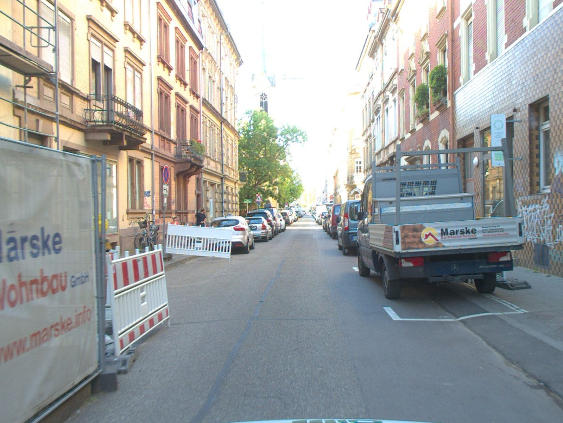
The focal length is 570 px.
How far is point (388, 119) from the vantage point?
37644 mm

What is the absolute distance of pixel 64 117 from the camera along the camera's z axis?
15806 millimetres

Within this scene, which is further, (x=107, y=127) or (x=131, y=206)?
(x=131, y=206)

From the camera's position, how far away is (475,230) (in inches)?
346

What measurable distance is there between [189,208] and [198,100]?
7.09 metres

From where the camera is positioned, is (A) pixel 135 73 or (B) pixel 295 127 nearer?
(A) pixel 135 73

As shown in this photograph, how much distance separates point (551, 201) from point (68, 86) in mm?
12808

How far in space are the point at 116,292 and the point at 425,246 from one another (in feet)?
16.2

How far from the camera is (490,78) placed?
15.8m

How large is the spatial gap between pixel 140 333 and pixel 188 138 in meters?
26.4

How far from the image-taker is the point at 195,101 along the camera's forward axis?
113 feet

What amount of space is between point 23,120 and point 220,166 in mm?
29983

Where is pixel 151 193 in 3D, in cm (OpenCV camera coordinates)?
(-558, -74, 2463)

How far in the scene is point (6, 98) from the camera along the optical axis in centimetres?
1116

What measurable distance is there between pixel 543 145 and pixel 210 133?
2972cm

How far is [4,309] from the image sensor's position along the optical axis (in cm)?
351

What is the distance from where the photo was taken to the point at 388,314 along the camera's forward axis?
834cm

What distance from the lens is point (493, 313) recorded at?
26.2 ft

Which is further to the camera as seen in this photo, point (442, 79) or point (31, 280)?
point (442, 79)

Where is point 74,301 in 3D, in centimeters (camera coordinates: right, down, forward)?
(-162, 67, 454)

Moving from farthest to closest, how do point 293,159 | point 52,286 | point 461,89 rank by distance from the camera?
1. point 293,159
2. point 461,89
3. point 52,286

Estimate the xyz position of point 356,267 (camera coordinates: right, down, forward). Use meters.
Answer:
(2.03, 1.45, 15.33)

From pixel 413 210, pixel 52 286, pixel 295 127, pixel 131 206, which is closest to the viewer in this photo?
pixel 52 286
